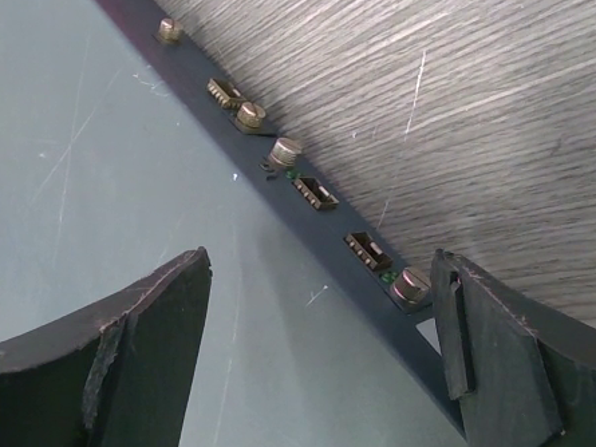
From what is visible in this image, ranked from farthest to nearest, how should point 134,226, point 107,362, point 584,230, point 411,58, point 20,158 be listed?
point 20,158 → point 134,226 → point 411,58 → point 584,230 → point 107,362

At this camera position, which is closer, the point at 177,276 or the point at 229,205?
the point at 177,276

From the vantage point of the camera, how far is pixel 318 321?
15.6cm

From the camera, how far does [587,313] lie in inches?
5.66

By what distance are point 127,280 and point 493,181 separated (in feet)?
0.513

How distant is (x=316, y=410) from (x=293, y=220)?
5.8 centimetres

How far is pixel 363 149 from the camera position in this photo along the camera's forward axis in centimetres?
19.3

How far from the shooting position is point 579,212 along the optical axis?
0.143 metres

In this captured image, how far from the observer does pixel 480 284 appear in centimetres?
10.9

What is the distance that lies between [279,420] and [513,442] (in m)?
0.099

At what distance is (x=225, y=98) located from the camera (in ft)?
0.689

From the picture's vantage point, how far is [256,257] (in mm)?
172

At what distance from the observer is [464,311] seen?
0.383ft

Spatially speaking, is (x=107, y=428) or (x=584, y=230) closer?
(x=107, y=428)

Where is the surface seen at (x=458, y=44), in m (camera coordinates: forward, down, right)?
(0.163, -0.058, 0.052)

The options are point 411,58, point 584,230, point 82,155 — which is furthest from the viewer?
point 82,155

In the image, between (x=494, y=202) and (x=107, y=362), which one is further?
(x=494, y=202)

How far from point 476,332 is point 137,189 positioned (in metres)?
0.157

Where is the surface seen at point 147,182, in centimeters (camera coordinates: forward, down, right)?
(21.4, -1.6, -6.0)

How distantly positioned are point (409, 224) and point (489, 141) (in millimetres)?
40

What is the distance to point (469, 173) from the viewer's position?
165mm

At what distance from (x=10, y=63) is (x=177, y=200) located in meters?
0.181

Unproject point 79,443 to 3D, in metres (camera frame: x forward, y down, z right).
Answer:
(0.077, 0.031, -0.031)
